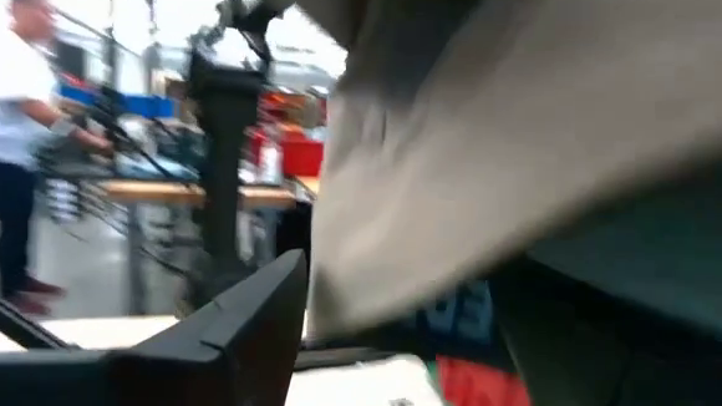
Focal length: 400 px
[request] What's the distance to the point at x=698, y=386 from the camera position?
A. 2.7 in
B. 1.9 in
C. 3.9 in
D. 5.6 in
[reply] B
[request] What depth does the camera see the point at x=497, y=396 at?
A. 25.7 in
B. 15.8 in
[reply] B
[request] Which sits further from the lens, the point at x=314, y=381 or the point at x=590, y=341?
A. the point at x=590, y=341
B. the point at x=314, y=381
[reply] B
